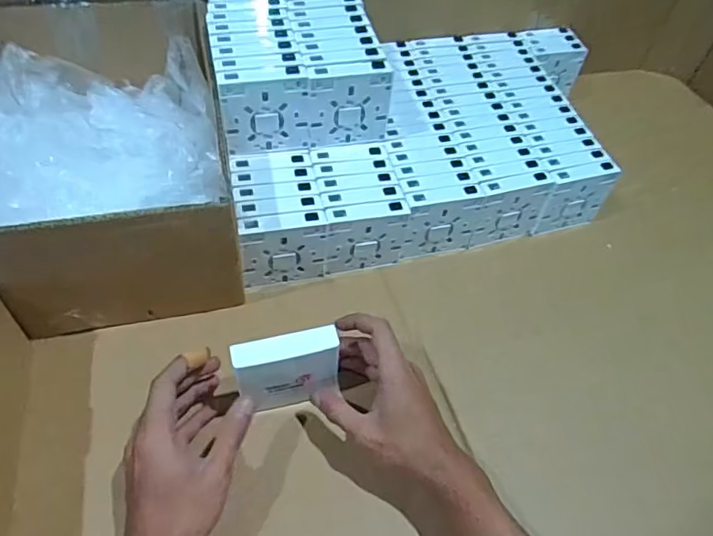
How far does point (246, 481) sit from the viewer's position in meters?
0.436

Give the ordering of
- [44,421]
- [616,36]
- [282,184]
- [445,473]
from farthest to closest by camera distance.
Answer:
1. [616,36]
2. [282,184]
3. [44,421]
4. [445,473]

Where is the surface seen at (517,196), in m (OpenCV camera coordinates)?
(0.177, -0.078, 0.578)

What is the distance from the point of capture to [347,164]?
1.859 feet

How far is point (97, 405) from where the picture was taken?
469 mm

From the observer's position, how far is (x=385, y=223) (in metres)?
0.538

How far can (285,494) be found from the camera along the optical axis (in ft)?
1.415

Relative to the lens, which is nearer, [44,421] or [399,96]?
[44,421]

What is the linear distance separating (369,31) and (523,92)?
8.99 inches

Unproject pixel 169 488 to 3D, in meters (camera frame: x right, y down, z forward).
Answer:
(-0.127, 0.149, 0.358)

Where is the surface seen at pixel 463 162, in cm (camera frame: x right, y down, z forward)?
(11.9, -11.8, 58.7)

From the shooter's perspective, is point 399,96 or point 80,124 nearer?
point 80,124

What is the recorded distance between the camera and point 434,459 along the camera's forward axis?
0.397 m

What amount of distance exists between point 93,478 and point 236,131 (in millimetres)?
338

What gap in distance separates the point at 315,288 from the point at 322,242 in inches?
2.54

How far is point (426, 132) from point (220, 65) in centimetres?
24.0

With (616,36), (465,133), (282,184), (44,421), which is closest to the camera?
(44,421)

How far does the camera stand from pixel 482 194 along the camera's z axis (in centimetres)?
55.6

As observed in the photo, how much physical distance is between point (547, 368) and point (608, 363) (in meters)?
0.064

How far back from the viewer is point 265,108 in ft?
1.711

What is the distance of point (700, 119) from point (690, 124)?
0.018 meters

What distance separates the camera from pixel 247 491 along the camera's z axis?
430mm

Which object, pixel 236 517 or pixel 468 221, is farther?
pixel 468 221
